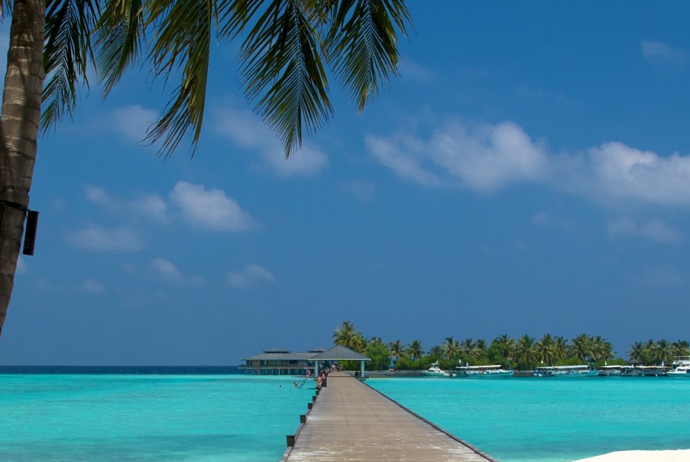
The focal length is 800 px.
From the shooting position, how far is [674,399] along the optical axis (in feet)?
168

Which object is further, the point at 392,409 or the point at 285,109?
the point at 392,409

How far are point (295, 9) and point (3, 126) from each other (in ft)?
9.25

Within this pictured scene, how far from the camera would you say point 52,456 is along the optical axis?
1745 cm

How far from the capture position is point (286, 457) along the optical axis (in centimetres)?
1200

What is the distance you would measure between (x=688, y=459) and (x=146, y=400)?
34001mm

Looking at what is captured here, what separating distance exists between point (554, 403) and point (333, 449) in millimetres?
32804

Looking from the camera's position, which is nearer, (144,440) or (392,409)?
(144,440)

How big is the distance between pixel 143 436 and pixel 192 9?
1983 cm

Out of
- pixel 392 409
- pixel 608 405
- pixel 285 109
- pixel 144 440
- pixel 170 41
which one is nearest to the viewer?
pixel 170 41

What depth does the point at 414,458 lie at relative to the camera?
1178 centimetres

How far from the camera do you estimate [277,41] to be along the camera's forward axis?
270 inches

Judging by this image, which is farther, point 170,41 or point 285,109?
point 285,109

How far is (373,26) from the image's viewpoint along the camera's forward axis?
280 inches

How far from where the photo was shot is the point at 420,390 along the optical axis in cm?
5599

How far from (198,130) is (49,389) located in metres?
63.9

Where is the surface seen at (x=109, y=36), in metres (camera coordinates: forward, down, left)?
(7.75, -1.83, 2.26)

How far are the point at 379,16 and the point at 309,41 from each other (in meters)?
0.63

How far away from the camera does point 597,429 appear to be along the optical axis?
26.0 metres

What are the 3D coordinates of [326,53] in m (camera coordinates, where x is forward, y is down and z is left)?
(7.19, -1.53, 0.18)

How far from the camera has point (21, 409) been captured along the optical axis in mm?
35130

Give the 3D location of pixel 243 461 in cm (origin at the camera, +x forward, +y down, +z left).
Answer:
(1609, 481, 212)

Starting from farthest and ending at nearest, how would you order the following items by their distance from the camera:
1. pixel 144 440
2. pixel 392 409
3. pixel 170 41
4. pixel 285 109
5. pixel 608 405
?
pixel 608 405 → pixel 392 409 → pixel 144 440 → pixel 285 109 → pixel 170 41
